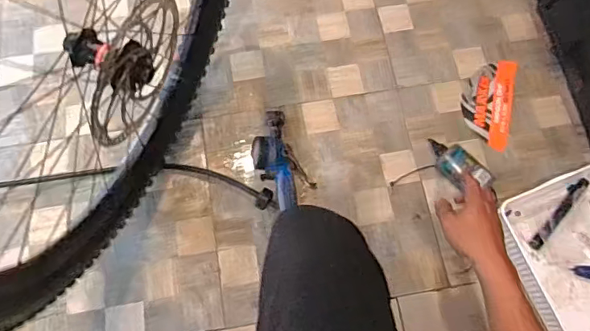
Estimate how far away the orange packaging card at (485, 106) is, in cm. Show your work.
Opposite edges: (508, 60), (497, 151)
Physical size ≈ 18.8 cm
Apparent size = √((508 − 497)² + (151 − 60)²) = 92 px
Focal length ≈ 500 px
Depth = focal length × physical size ÷ apparent size = 500 × 18.8 ÷ 92 = 102.2 cm
